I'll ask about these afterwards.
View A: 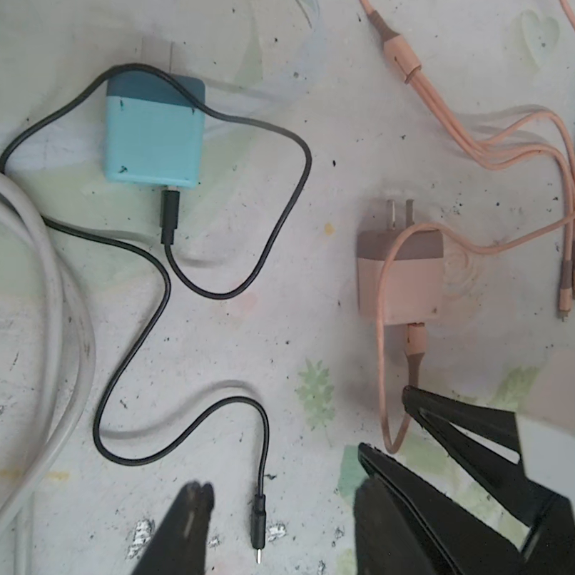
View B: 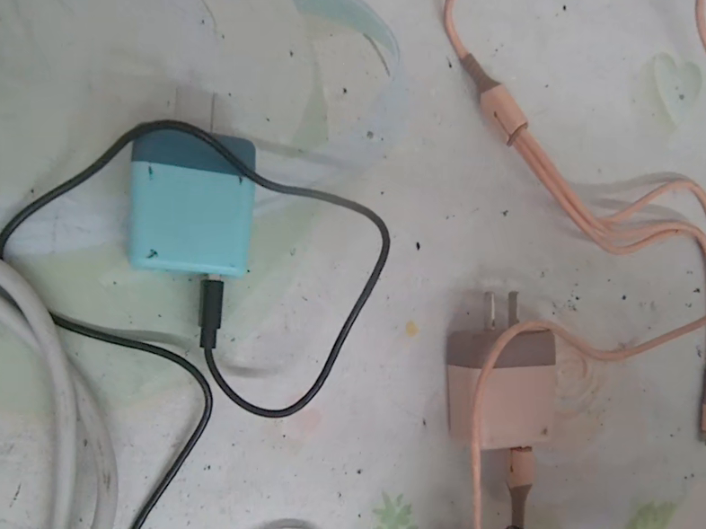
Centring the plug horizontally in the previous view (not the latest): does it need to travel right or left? left
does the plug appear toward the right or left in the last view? right
